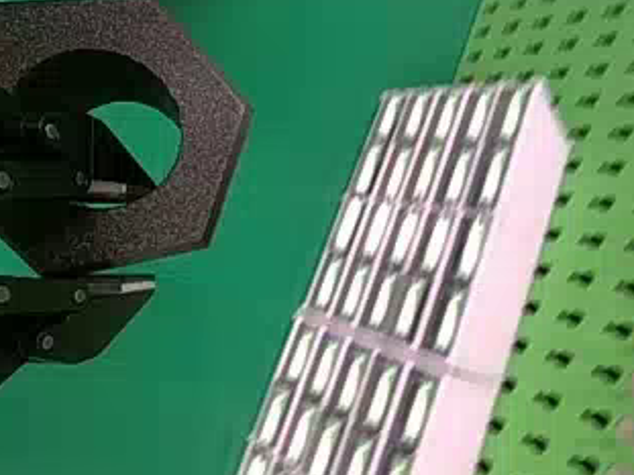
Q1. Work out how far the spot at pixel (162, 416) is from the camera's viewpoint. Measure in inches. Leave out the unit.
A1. 18.1

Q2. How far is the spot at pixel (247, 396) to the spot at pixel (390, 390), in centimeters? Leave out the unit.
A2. 18.5

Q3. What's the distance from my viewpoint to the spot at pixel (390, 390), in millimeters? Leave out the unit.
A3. 445

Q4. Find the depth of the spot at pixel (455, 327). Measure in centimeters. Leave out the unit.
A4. 43.2

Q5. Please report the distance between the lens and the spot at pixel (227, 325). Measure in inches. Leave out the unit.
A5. 19.6

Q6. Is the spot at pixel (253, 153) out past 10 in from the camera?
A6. Yes.

